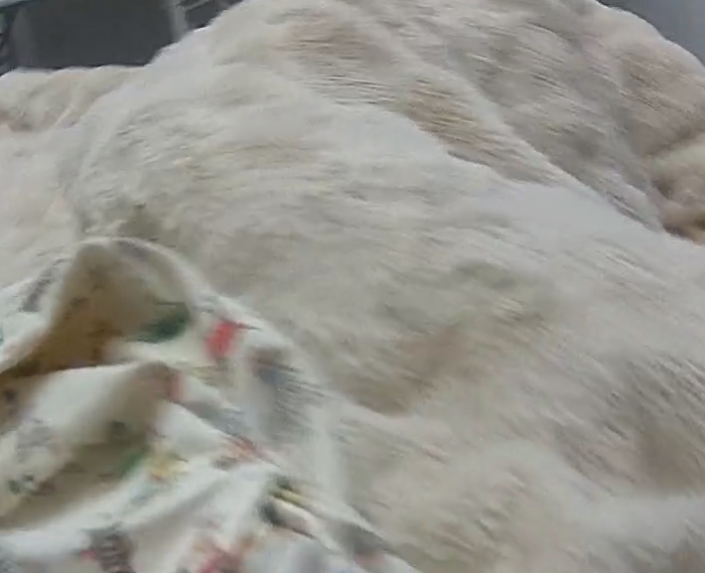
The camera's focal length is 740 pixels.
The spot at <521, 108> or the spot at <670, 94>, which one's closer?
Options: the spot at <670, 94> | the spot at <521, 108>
the spot at <521, 108>
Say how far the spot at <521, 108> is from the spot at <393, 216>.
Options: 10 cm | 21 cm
21 cm
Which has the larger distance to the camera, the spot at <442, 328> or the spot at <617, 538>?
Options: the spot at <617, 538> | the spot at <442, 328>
the spot at <442, 328>
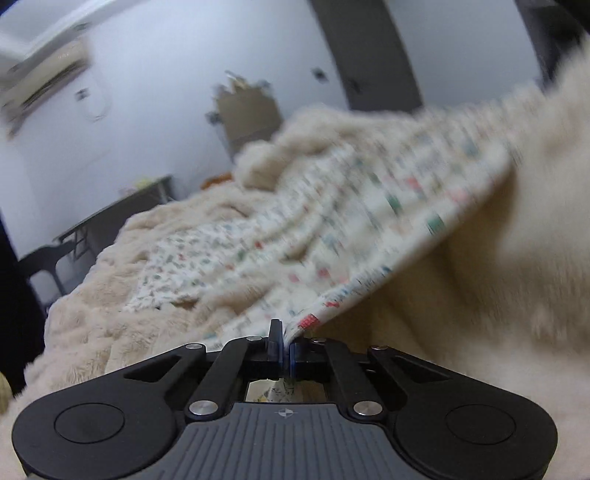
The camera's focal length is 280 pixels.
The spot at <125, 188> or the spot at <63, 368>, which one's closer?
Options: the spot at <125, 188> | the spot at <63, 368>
the spot at <63, 368>
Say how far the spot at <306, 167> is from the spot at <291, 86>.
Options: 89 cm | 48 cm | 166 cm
166 cm
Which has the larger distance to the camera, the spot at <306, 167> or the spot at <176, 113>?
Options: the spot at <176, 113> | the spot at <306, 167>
the spot at <176, 113>
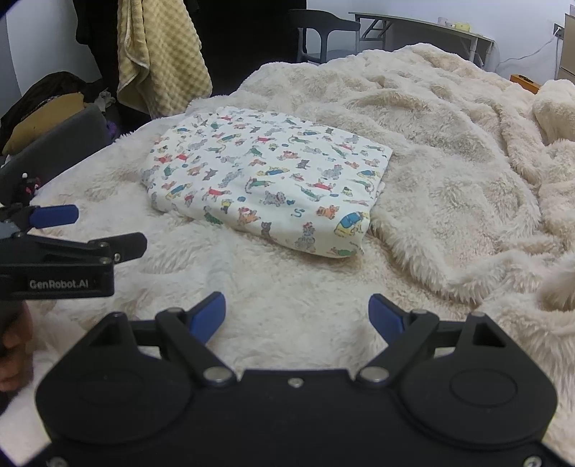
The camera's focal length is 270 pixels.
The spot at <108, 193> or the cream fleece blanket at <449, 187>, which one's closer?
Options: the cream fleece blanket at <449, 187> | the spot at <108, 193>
the cream fleece blanket at <449, 187>
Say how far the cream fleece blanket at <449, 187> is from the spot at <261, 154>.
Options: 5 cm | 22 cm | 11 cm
22 cm
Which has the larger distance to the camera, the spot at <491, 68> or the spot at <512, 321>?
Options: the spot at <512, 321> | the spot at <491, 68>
the spot at <491, 68>
